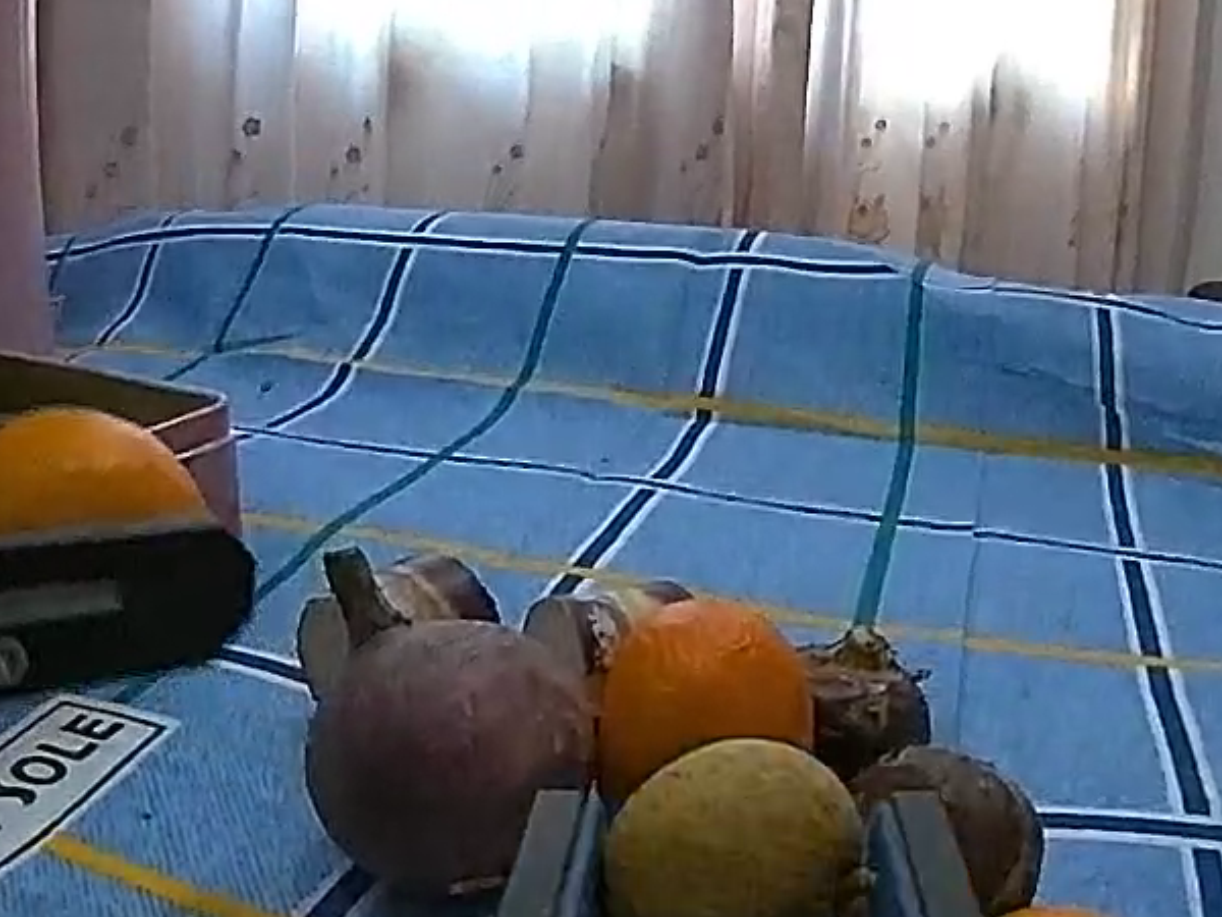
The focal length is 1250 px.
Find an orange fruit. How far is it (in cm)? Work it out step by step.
Location: (705, 671)
Edges: (600, 714), (802, 658)
Apparent size = √((802 − 600)² + (714 − 658)²) = 210 px
Real size ≈ 3.6 cm
Distance from the camera = focal length × real size ÷ apparent size = 1250 × 3.6 ÷ 210 = 21.4 cm
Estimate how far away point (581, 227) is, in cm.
55.3
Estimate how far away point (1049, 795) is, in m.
0.24
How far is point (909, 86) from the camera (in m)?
1.85
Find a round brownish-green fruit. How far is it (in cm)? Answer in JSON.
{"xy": [728, 865], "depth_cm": 10.7}
